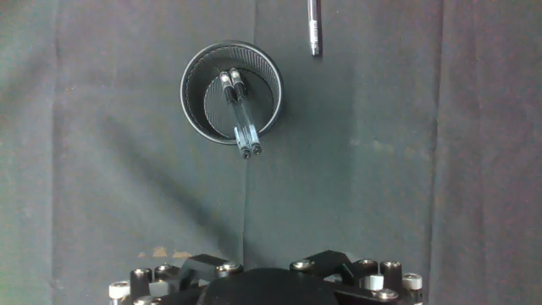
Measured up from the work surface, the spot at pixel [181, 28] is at zero centimetres.
